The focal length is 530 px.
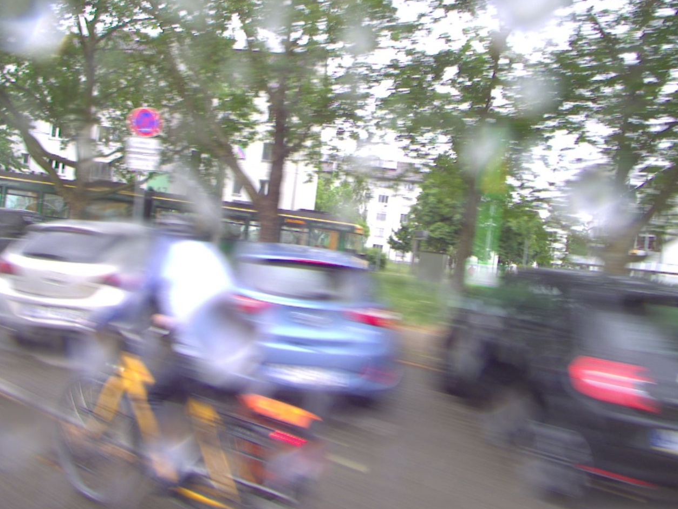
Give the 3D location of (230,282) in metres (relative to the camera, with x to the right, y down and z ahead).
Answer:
(-0.52, 0.13, 2.52)

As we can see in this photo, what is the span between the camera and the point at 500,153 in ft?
25.5

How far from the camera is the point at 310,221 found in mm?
30337

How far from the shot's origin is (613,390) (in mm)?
3426

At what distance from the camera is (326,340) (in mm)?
4528

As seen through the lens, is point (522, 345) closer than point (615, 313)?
No

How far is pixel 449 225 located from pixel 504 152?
36632 mm

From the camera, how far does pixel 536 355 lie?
4114 millimetres

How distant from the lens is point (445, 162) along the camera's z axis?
26.6 meters

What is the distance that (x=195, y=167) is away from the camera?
2394cm

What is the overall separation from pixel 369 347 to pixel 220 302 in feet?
7.82

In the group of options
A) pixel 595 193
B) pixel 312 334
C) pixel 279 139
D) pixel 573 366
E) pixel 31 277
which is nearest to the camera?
pixel 573 366

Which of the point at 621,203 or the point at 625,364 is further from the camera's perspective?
the point at 621,203

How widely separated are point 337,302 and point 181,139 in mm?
19844

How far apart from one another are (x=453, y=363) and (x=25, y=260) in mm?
4728

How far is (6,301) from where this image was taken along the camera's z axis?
5359 mm

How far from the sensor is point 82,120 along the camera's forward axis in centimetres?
2488

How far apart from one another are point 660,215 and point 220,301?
41.1 ft

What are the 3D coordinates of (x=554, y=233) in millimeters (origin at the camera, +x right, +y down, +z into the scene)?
(8656, -822, 22021)

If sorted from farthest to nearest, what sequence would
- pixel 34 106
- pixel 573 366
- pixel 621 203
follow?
pixel 34 106 → pixel 621 203 → pixel 573 366

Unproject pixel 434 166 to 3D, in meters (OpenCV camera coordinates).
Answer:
(4.61, -4.10, 26.30)

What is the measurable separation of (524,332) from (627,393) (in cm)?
102

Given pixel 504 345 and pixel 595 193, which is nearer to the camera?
pixel 504 345
